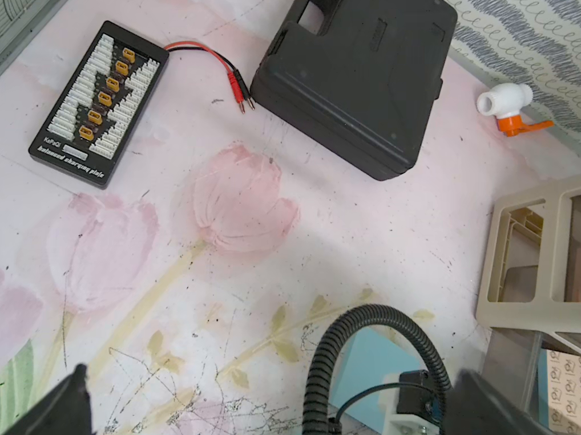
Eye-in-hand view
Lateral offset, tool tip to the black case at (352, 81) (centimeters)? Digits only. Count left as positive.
-8.4
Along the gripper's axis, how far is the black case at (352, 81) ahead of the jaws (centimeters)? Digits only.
33.2
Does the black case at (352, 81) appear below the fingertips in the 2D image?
no
